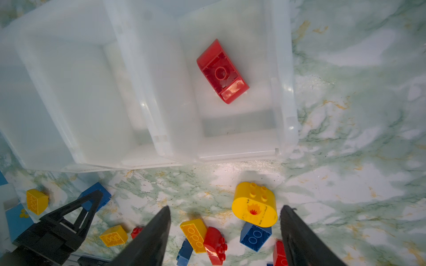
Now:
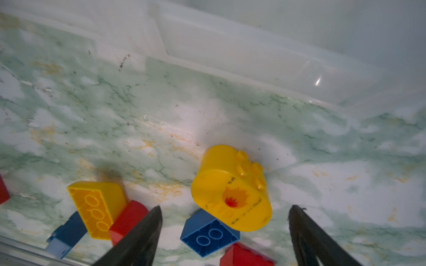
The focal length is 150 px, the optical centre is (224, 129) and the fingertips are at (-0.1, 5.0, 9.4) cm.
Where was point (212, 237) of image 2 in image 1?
[257, 236]
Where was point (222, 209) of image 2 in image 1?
[251, 217]
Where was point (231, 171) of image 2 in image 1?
[246, 196]
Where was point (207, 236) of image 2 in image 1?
[253, 237]
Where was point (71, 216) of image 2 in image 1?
[182, 243]
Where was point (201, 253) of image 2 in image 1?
[255, 249]
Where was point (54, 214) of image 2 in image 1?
[173, 246]
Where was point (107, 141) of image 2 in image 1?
[189, 197]
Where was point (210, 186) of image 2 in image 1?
[240, 207]
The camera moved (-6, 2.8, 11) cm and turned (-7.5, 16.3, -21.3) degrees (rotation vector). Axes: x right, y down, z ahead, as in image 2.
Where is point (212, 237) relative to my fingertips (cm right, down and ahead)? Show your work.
Same point in image 1: (257, 236)
Lens distortion: small, but non-square pixels can throw off triangulation
Estimated depth ≈ 13.7 cm
Right of the camera ≈ -1.1 cm
Down from the camera ≈ 9.3 cm
From the fingertips = (right, down, depth) − fingertips = (-1.1, 9.3, 13.7) − (-0.1, 5.0, 9.4) = (-1.0, 4.3, 4.3) cm
Would closing now pinch that exact spot? no
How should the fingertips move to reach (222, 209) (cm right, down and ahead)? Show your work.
Same point in image 1: (251, 217)
Lens distortion: small, but non-square pixels can throw off triangulation
Estimated depth ≈ 11.0 cm
Right of the camera ≈ -0.2 cm
Down from the camera ≈ 5.5 cm
From the fingertips = (right, down, depth) − fingertips = (-0.2, 5.5, 11.0) − (-0.1, 5.0, 9.4) = (-0.1, 0.5, 1.6) cm
Would closing now pinch that exact spot? maybe
